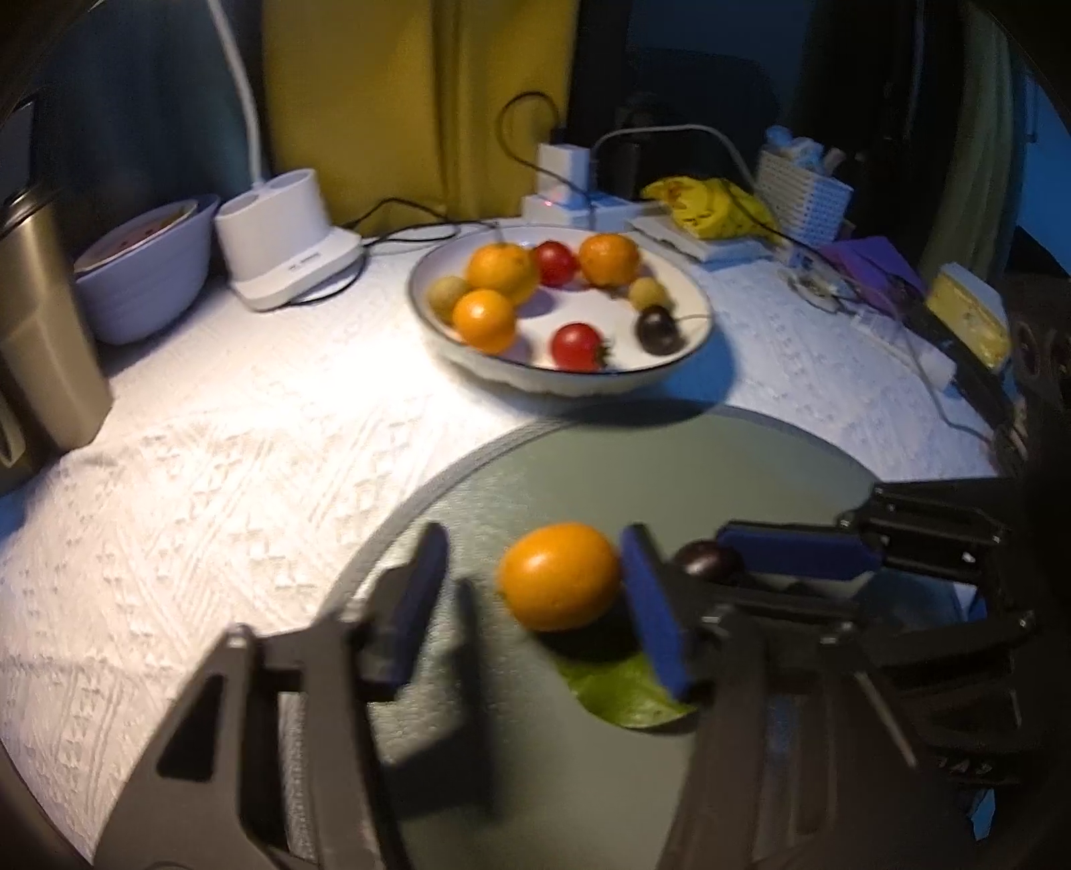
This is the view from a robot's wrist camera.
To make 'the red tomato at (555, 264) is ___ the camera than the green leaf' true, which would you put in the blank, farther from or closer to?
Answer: farther from
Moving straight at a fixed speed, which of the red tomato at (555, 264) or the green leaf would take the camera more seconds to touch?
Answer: the red tomato
